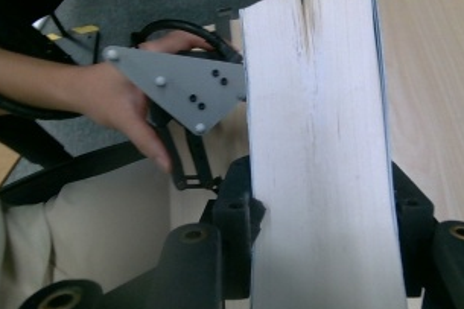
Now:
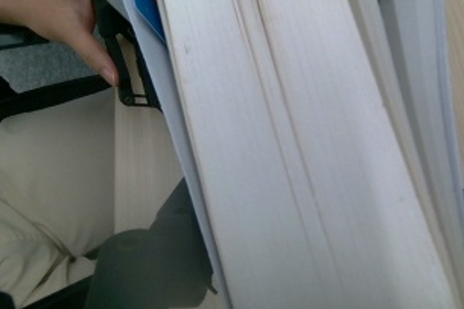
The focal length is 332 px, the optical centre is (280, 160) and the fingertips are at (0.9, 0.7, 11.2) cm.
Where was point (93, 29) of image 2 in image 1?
[146, 115]
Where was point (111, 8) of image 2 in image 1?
[161, 107]
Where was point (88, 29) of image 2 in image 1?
[142, 117]
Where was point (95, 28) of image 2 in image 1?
[147, 113]
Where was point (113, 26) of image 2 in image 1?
[164, 119]
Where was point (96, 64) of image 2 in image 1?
[150, 153]
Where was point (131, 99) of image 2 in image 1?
[184, 183]
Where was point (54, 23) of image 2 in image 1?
[110, 114]
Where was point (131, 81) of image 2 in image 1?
[183, 165]
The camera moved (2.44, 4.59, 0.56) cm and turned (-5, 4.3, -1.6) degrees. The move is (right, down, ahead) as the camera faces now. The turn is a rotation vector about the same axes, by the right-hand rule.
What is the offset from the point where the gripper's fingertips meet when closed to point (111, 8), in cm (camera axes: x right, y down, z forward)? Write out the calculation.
Same point in image 1: (161, 107)
Lens distortion: small
Corrected for the turn = (161, 107) rotated by (5, -4.3, 1.6) degrees = (132, 71)
Parallax in y = 71 - 8 = 63 px
Pixels from centre = 71 - 160 = -89 px
Depth = (focal length * move down - pixels from centre * move ahead) / parallax = (332 * 4.59 - (-89) * 0.56) / 63 = (1523.88 - (-49.84)) / 63 = 1573.72 / 63 = 25.0 cm
Right of the camera ~ -12.9 cm
Down from the camera ~ -11.6 cm
From the fingertips = (right, down, depth) - fingertips = (-12.9, -11.6, 25.0) - (0.9, 0.7, 11.2) = (-13.8, -12.3, 13.8) cm
Would closing now pinch that exact spot? no
